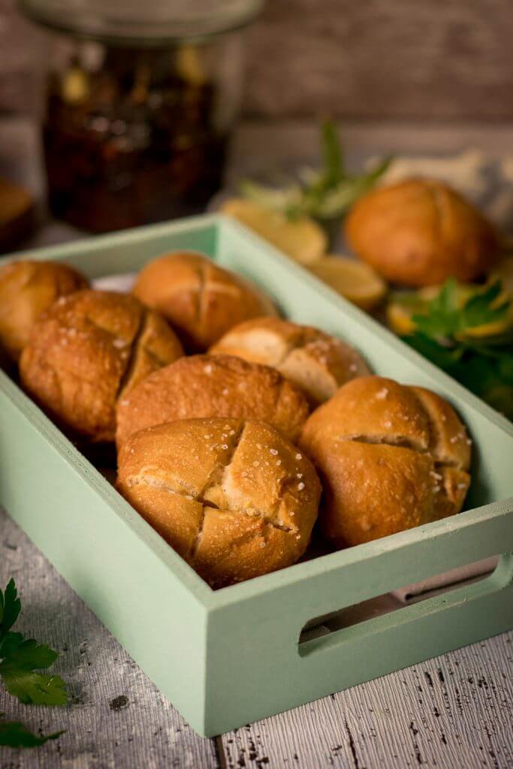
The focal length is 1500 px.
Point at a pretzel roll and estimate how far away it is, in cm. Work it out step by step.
Pixel: (222, 493)
Opposite edges: (121, 450), (310, 532)
Apparent size = √((310 − 121)² + (532 − 450)²) = 206 px
Physical size ≈ 7.7 cm
Distance = focal length × physical size / apparent size = 1500 × 7.7 / 206 = 56.1 cm
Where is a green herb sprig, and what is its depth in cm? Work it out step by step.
Pixel: (318, 185)
Opposite edges: (255, 201), (390, 158)
Apparent size = √((390 − 255)² + (201 − 158)²) = 142 px
Physical size ≈ 8.0 cm
Distance = focal length × physical size / apparent size = 1500 × 8.0 / 142 = 84.5 cm
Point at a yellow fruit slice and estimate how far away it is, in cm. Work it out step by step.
Pixel: (280, 229)
Opposite edges: (224, 202), (324, 251)
Apparent size = √((324 − 224)² + (251 − 202)²) = 111 px
Physical size ≈ 6.0 cm
Distance = focal length × physical size / apparent size = 1500 × 6.0 / 111 = 81.1 cm
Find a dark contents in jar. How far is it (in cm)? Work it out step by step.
Pixel: (131, 141)
Opposite edges: (47, 179), (217, 104)
Apparent size = √((217 − 47)² + (179 − 104)²) = 186 px
Physical size ≈ 9.7 cm
Distance = focal length × physical size / apparent size = 1500 × 9.7 / 186 = 78.2 cm
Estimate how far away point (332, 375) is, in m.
0.633
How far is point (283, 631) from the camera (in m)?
0.541
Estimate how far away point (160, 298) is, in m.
0.671
